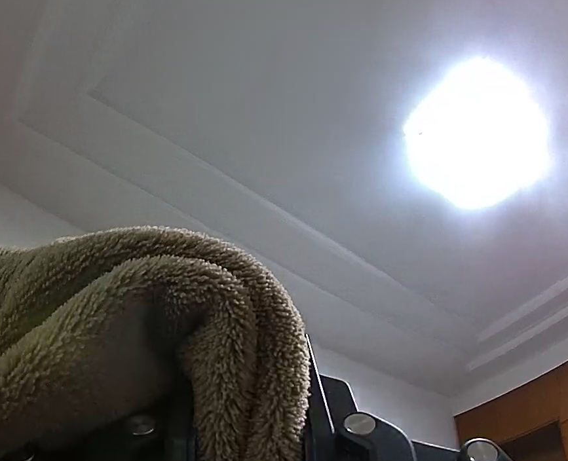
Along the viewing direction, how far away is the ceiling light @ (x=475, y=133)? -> Close to 203.2 cm.
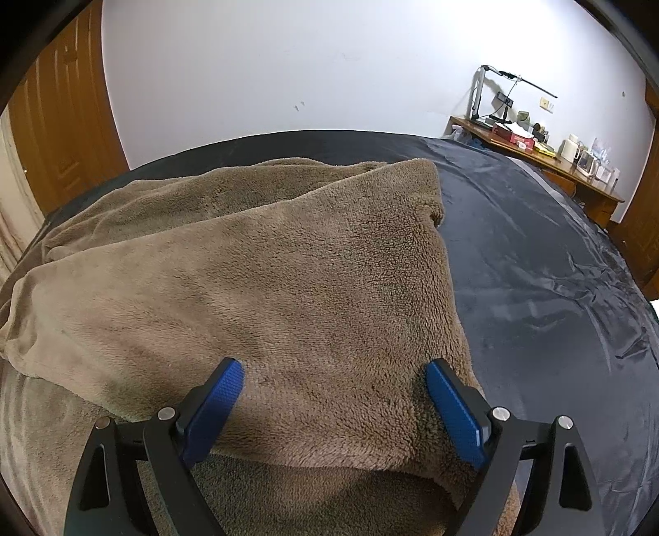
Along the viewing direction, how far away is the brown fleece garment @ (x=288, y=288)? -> Close to 13.8 cm.
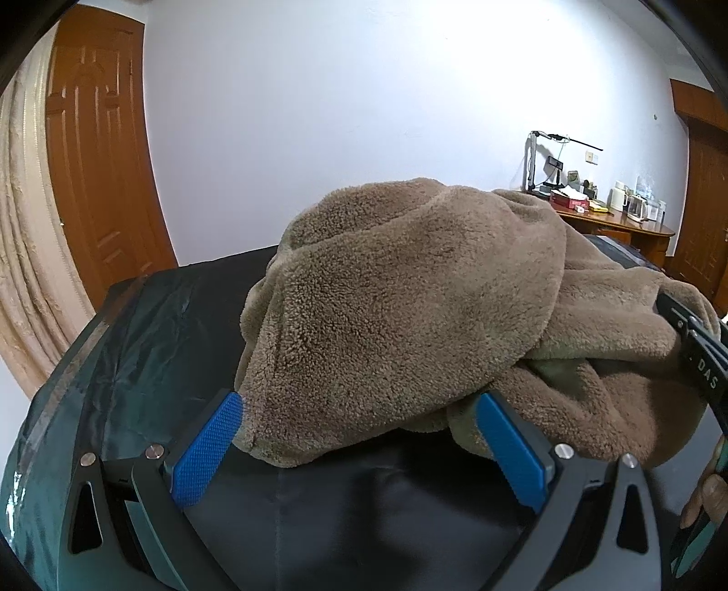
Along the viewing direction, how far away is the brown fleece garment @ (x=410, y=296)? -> Close to 12.5 cm.
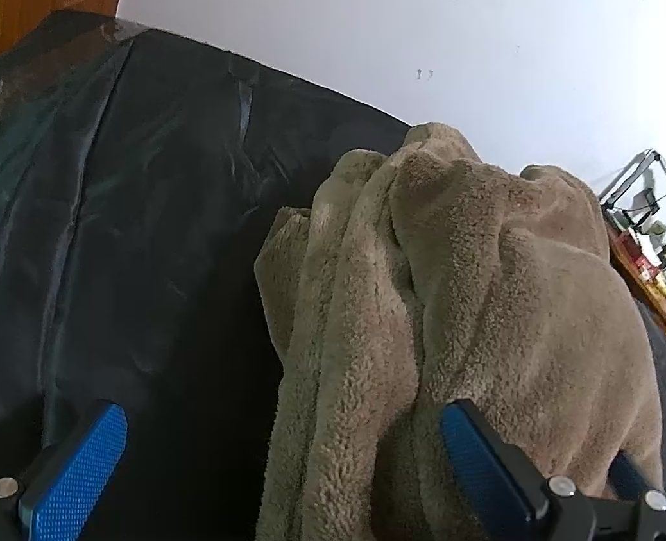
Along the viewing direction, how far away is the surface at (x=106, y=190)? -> Close to 19.6 cm.
